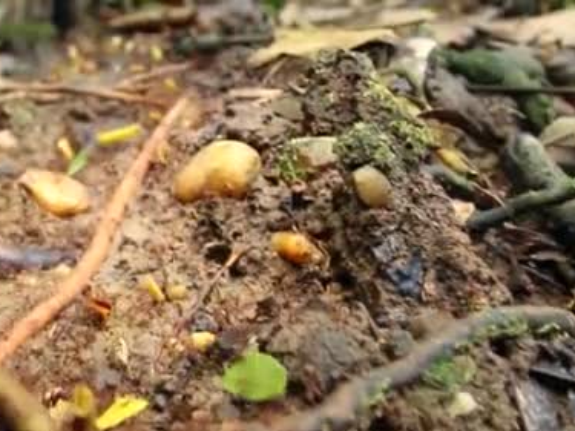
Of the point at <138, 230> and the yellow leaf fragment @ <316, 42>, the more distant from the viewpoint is the yellow leaf fragment @ <316, 42>.
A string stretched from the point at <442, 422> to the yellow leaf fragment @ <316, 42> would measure 24.3 cm.
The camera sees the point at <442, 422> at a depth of 44.7 cm.
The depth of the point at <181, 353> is 48.6 cm.
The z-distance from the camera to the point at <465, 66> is 62.7 cm.
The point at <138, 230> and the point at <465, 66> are 17.3 cm apart.
